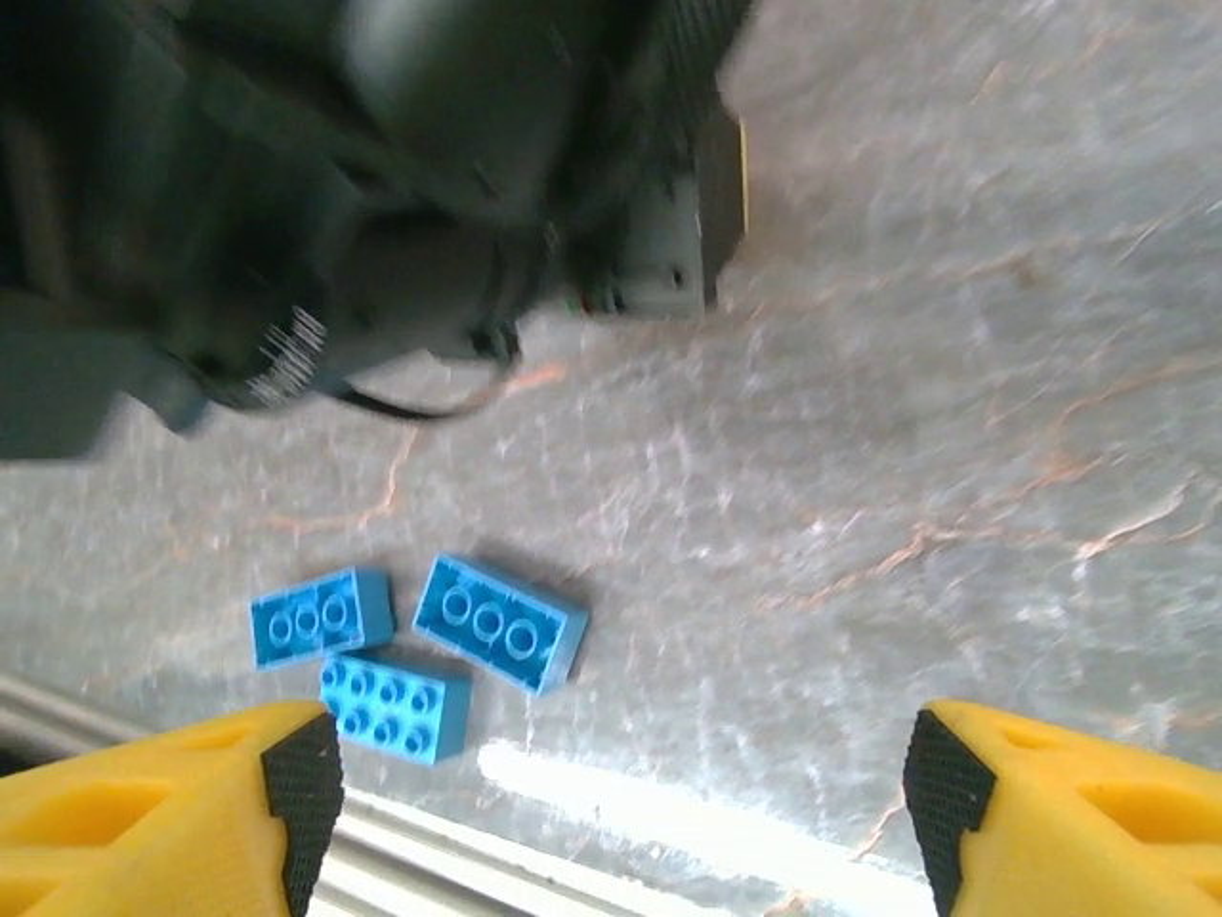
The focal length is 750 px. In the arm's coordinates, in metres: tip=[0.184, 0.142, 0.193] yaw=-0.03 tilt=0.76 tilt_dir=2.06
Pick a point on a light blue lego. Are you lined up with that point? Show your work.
Light blue lego: pixel (405, 711)
Going straight down, the gripper lands at: (843, 644)
Error right in the picture ≈ -0.169 m
Error up in the picture ≈ -0.029 m
Picture right, in the arm's axes = (cos(yaw), sin(yaw)) = (cos(-0.03), sin(-0.03)) = (1.000, -0.030)
Picture up, in the arm's axes = (-sin(yaw), cos(yaw)) = (0.030, 1.000)
Move = error right × picture right + error up × picture up = -0.169 × (1.000, -0.030) + (-0.029) × (0.030, 1.000) = (-0.170, -0.024) m
Target = tip + move = (0.184, 0.142) + (-0.170, -0.024) = (0.014, 0.118) m
Length of the move = √((-0.170)² + (-0.024)²) = 0.172 m
Lined up (within 0.02 m)? 0.172 ≥ 0.02, so no
